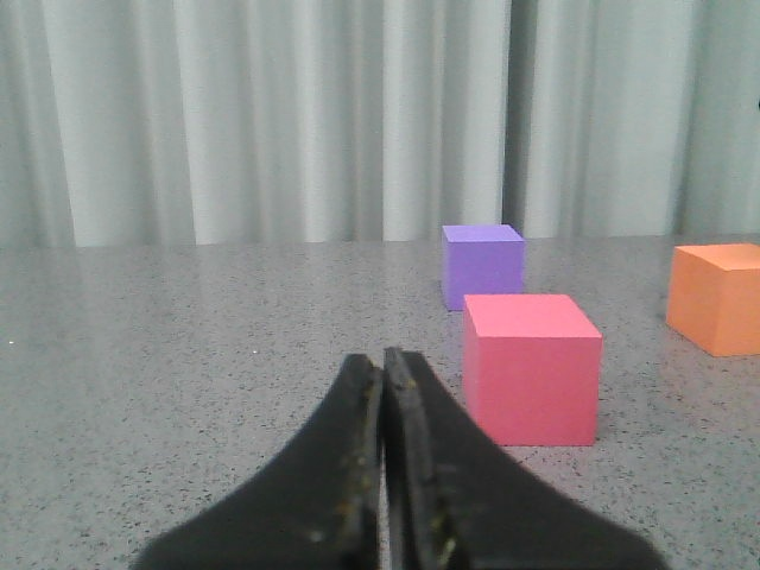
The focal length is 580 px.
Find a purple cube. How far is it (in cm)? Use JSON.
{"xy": [483, 255], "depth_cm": 47.2}
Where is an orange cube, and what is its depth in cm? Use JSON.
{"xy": [714, 302], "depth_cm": 39.3}
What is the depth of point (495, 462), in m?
0.077
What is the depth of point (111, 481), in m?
0.279
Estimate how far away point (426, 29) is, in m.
0.674
